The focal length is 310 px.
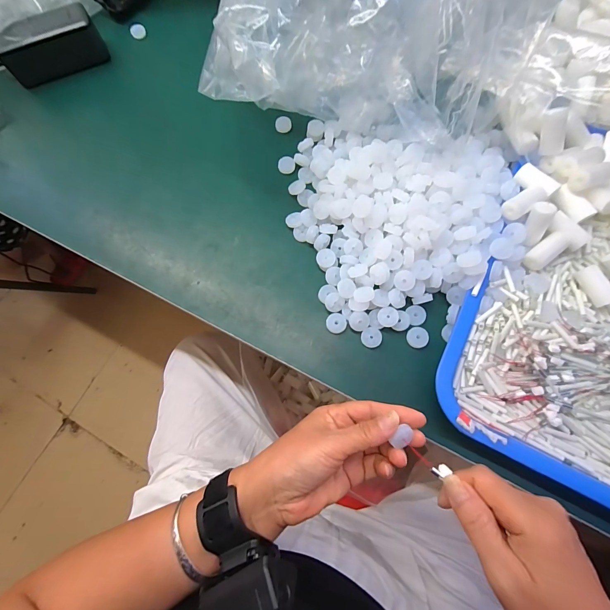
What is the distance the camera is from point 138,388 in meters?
1.108

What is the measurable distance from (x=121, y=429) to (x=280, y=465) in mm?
1072

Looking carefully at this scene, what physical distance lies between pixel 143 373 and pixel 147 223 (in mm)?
911

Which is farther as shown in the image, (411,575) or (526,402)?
(411,575)

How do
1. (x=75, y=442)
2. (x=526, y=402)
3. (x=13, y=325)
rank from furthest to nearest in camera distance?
(x=13, y=325) → (x=75, y=442) → (x=526, y=402)

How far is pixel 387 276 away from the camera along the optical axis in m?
0.318

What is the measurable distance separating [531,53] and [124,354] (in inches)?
49.34

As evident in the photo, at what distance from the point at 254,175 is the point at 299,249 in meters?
0.124

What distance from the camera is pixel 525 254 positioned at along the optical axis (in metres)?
0.309

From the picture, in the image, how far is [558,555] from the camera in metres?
0.189

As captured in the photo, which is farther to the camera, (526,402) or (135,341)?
(135,341)

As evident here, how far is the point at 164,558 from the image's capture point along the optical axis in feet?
0.772

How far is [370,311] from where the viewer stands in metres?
0.331

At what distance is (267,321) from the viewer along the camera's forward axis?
33.4cm

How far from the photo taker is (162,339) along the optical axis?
115.9 cm

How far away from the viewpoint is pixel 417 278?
0.321 m

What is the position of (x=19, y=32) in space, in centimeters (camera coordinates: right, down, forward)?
(-39.8, -38.0, 43.5)

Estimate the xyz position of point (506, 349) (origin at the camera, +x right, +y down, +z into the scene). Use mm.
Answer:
(192, 42, 298)

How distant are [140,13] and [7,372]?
1332mm

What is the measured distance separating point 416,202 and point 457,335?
0.142 m

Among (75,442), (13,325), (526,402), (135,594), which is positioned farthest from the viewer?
(13,325)

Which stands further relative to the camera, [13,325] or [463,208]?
[13,325]

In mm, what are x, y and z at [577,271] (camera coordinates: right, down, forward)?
(279, -34, 320)
